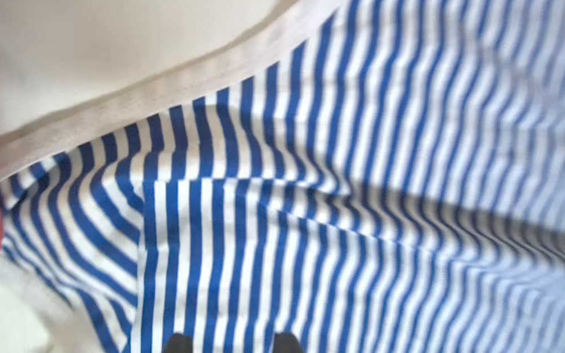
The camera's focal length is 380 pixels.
**What's the distance to the surface at (442, 338) from the camera position?
Options: 44.7 cm | 21.4 cm | 93.2 cm**
21.4 cm

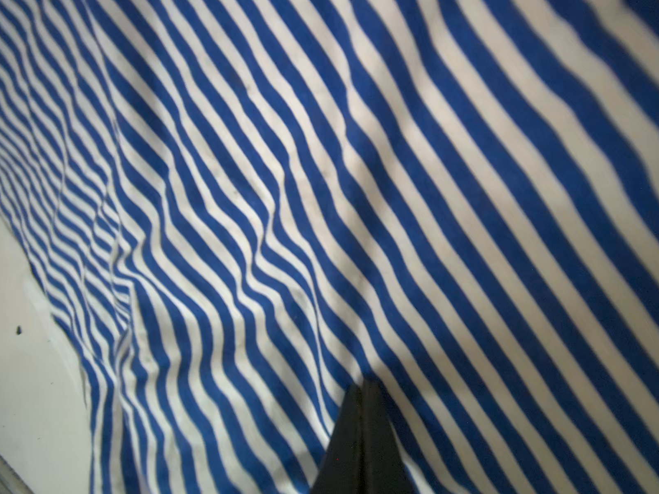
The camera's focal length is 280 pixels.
**What's the distance to the surface at (388, 38) from the camera position?
Options: 4.5 cm | 10.0 cm | 6.7 cm**
6.7 cm

